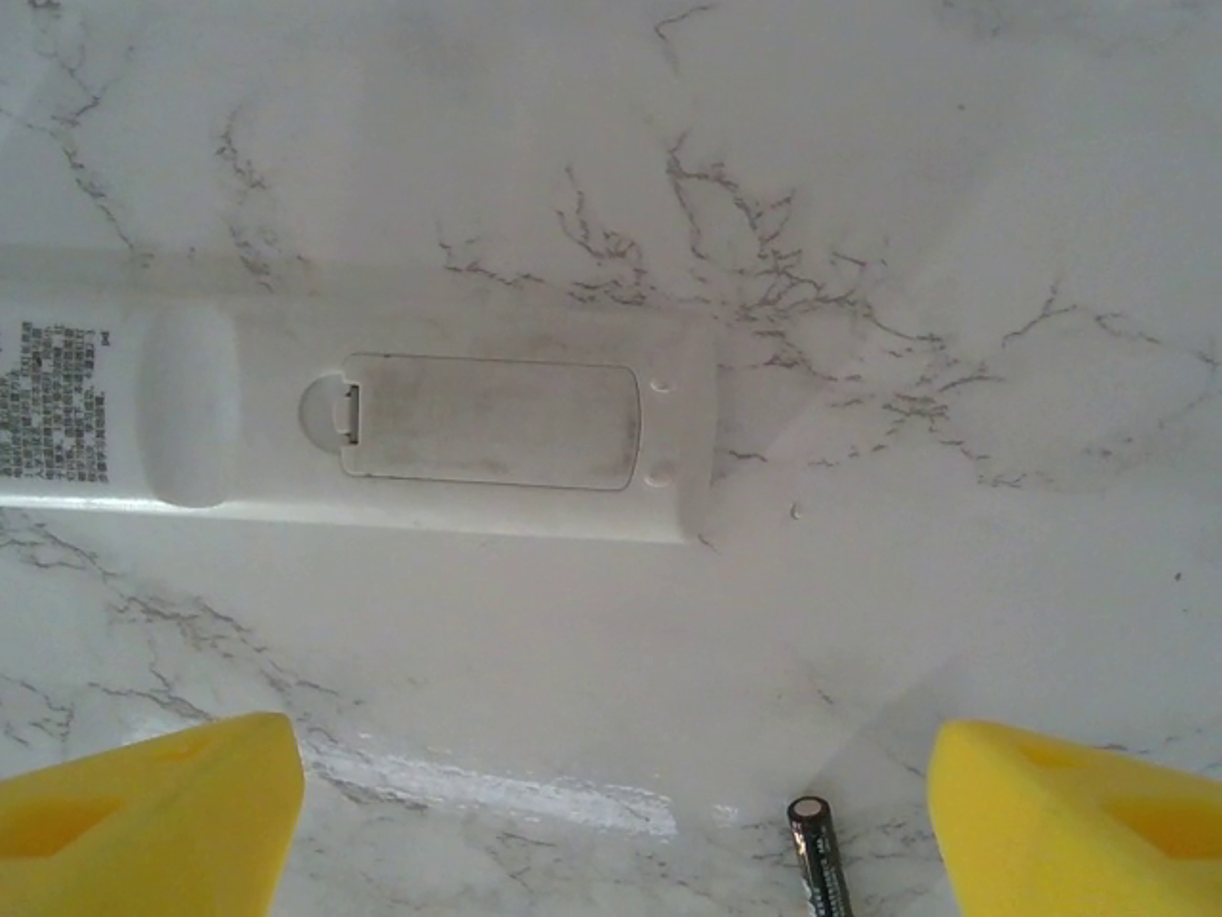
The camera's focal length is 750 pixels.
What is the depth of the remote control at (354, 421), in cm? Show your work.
Physical size ≈ 4.6 cm
Edge pixels: (349, 523), (360, 302)
Size in the image = √((360 − 349)² + (523 − 302)²) = 221 px
Depth = focal length × physical size / size in the image = 750 × 4.6 / 221 = 15.6 cm
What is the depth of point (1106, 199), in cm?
17.0
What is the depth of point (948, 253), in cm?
17.1
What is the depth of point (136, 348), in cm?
15.4
